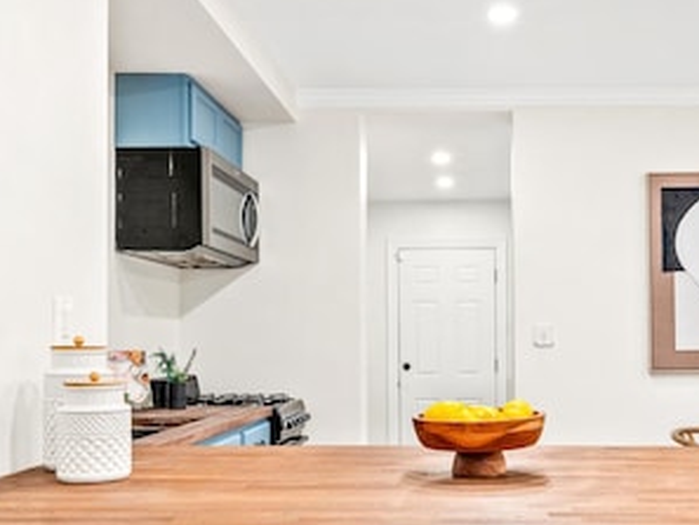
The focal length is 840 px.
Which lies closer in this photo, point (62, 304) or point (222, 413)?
point (62, 304)

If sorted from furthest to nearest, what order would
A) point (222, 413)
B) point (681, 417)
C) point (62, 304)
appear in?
1. point (681, 417)
2. point (222, 413)
3. point (62, 304)

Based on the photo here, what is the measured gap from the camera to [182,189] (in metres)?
3.63

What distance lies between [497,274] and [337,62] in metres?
3.41

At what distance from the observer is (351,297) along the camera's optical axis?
430 cm

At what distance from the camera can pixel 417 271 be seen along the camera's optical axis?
702 cm

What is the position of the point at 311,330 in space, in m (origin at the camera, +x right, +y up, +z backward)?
(-0.18, -0.35, -4.32)

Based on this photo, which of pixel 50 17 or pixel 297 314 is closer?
pixel 50 17

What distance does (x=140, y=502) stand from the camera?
145 centimetres

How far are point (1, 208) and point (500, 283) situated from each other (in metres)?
5.42

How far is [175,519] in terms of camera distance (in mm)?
1305

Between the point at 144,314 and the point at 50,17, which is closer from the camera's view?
the point at 50,17

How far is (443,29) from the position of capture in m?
3.43

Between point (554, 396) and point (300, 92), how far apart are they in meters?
1.99

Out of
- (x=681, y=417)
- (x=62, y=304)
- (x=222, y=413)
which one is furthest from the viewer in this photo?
(x=681, y=417)

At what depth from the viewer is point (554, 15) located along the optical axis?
3.21 meters

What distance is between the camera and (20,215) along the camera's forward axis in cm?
195

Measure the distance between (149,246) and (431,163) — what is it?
2.42 m

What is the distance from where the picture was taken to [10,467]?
1841 millimetres

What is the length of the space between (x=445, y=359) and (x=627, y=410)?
9.47 ft

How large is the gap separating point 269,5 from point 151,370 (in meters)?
1.76

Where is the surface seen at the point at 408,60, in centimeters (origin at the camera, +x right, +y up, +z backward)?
(27, 89, -382)

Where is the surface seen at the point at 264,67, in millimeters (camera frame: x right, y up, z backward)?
(-341, 819, -3748)
